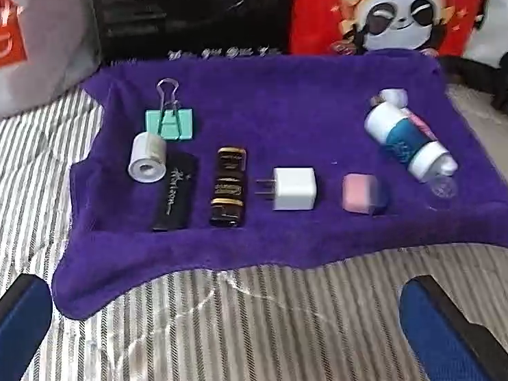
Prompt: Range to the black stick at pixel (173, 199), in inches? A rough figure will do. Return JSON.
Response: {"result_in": 12}

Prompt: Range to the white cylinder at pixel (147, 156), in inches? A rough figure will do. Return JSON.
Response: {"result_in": 13}

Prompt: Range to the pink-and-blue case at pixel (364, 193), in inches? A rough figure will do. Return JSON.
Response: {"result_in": 12}

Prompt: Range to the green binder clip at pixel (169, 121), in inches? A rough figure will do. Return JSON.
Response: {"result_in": 15}

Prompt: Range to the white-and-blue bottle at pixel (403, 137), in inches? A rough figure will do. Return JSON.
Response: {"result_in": 13}

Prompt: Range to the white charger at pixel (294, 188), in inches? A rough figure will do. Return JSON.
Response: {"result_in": 12}

